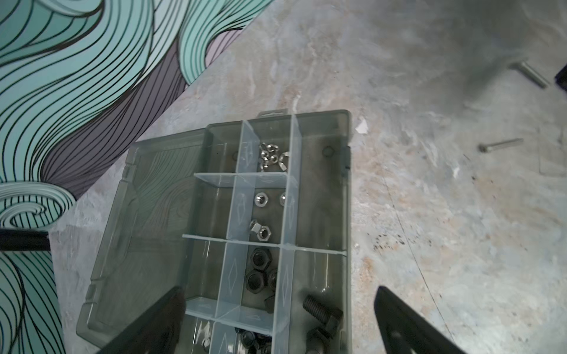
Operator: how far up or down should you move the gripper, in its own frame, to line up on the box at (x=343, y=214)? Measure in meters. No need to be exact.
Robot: down 0.06m
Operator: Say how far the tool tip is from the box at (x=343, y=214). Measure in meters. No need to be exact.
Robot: approx 0.16m
